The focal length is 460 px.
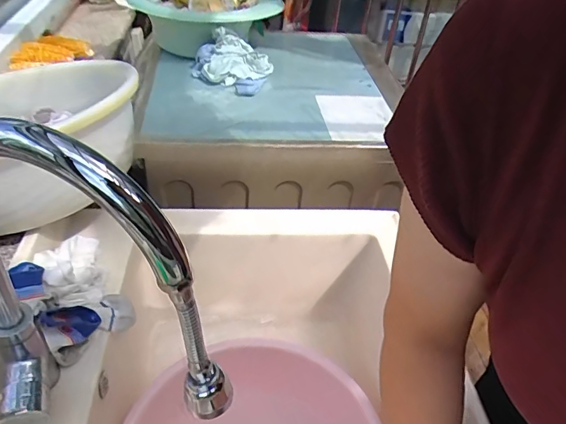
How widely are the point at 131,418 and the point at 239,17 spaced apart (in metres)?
0.837

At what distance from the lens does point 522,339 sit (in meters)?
0.274

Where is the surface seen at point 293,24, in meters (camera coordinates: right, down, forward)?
(0.037, -0.640, 1.551)

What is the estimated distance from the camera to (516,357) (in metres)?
0.288

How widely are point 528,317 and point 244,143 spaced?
1.947 ft

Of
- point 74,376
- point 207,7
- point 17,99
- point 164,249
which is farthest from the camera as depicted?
point 207,7

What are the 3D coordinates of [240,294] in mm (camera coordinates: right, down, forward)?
(-76, 147, 816)

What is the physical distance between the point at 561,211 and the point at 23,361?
47.8 centimetres

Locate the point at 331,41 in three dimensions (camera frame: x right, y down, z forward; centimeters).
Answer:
(13.2, -46.6, 124.5)

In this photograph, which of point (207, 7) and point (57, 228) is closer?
point (57, 228)

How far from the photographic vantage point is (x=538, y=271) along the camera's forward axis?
0.241 metres

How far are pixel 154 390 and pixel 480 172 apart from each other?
1.764 ft

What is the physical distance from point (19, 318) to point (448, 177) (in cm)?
40.6

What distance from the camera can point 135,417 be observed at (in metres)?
0.591

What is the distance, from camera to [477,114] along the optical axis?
234mm

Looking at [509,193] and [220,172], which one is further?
[220,172]

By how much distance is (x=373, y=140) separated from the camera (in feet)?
2.684

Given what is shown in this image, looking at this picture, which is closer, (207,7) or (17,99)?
(17,99)

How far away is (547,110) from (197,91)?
0.799 m

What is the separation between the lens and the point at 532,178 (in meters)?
0.227

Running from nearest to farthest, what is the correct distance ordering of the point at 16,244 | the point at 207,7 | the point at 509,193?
1. the point at 509,193
2. the point at 16,244
3. the point at 207,7

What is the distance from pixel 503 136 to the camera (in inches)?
9.07

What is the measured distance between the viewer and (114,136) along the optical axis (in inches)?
23.27
